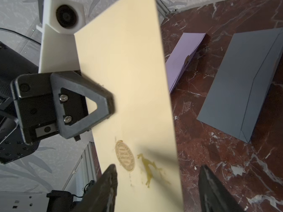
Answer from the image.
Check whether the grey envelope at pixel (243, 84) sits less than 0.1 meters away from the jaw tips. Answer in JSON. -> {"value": false}
